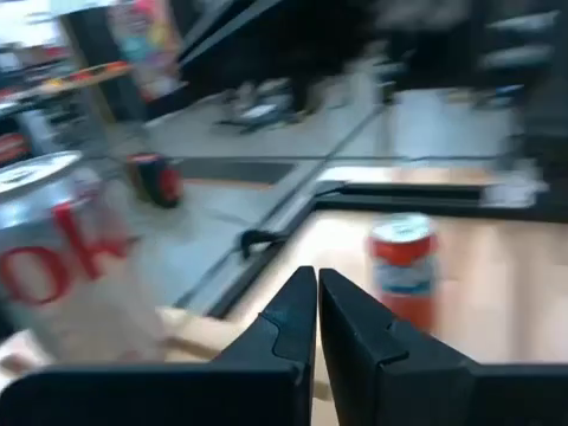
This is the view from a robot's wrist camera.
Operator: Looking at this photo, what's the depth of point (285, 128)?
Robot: 426.8 cm
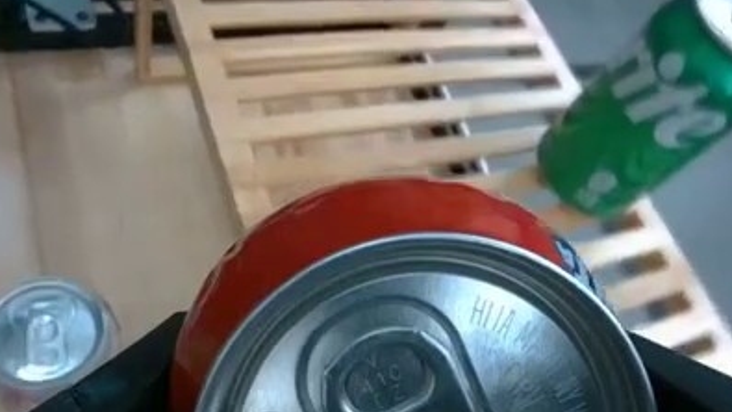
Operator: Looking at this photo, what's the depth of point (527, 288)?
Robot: 6.8 cm
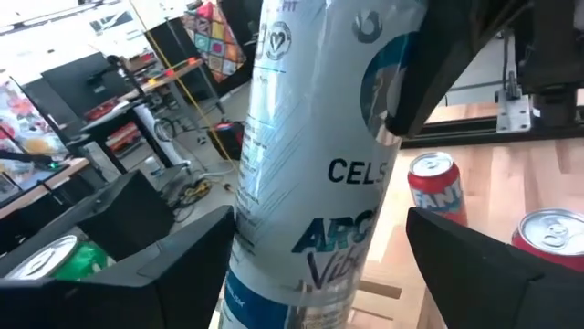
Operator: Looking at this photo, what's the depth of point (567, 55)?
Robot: 41.8 cm
